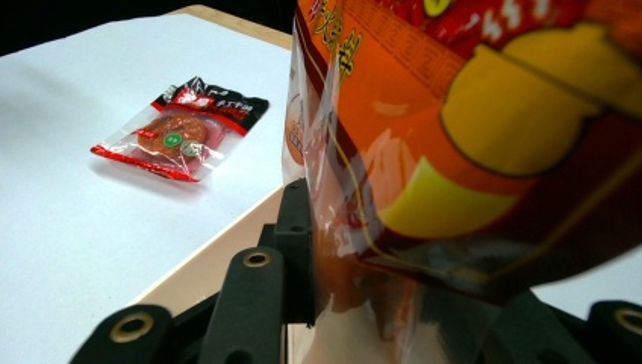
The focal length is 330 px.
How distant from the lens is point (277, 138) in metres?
0.338

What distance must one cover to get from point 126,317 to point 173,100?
0.352 metres

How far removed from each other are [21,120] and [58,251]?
0.216 m

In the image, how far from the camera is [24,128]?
0.357 meters

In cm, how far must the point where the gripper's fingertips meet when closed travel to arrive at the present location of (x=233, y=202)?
18.6

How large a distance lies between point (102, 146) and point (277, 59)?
0.250m

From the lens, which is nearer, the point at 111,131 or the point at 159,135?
the point at 159,135

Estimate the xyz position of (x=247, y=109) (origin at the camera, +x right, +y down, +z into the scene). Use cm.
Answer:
(-7.8, -8.0, 35.8)

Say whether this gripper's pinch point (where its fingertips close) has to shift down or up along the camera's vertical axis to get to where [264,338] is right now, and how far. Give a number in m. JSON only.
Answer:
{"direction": "down", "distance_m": 0.018}

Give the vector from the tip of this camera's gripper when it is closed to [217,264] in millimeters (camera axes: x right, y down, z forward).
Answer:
(-71, 41, 85)

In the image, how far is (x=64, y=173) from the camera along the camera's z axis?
307 millimetres

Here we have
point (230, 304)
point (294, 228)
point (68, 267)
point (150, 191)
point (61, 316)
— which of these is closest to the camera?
point (230, 304)

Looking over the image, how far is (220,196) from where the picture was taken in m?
0.284

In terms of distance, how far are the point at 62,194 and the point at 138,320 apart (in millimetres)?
298

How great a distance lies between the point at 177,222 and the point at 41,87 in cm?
32.1

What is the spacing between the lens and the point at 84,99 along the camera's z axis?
1.298ft

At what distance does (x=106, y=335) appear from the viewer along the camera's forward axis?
57 mm

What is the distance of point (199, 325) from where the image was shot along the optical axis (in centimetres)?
6.9

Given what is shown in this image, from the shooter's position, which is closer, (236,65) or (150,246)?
(150,246)

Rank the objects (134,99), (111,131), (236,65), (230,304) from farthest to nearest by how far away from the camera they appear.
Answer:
(236,65) → (134,99) → (111,131) → (230,304)

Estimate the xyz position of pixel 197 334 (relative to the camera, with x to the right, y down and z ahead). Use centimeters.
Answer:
(-2.6, 3.2, 6.8)

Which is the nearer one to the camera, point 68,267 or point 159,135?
point 68,267

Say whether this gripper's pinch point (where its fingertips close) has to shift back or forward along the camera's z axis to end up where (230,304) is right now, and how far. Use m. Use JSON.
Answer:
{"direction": "back", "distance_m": 0.050}

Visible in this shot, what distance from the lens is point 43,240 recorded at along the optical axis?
0.838 feet

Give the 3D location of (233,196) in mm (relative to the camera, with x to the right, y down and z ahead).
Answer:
(-74, 11, 284)

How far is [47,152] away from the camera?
1.074 feet

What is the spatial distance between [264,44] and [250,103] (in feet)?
0.570
